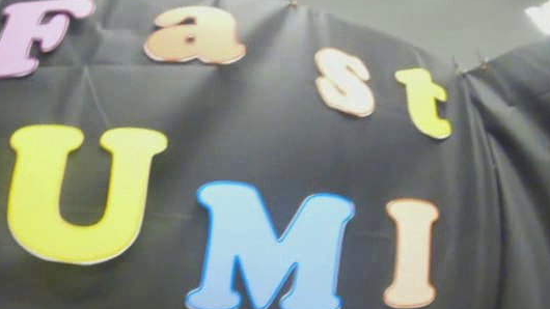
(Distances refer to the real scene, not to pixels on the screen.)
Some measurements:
Q1. need distance the point at column 362, row 44 to the point at column 111, row 12
A1. About 78.8 centimeters

Q2. need distance the point at column 306, row 289 to the point at column 94, row 64
A2. About 81.7 centimeters

Q3. need distance the point at column 98, row 274 to the point at column 326, row 136
A3. About 67.6 centimeters

Q4. Between the point at column 326, row 136 and the point at column 362, row 44, which is further from where the shot was taken?
A4. The point at column 362, row 44

Q5. The point at column 306, row 289 and the point at column 98, row 274: which is further from the camera?
A5. The point at column 306, row 289

